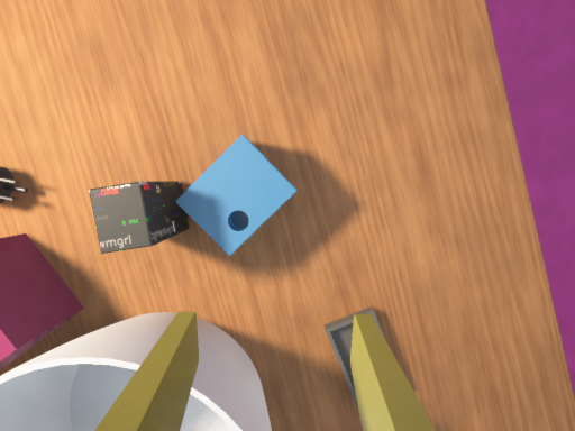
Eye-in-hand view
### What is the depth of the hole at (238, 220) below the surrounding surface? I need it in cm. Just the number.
1.8

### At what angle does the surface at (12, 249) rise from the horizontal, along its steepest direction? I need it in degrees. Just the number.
90

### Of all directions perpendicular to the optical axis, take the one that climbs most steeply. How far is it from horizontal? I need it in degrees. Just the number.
5

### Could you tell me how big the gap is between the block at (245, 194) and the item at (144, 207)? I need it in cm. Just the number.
0.6

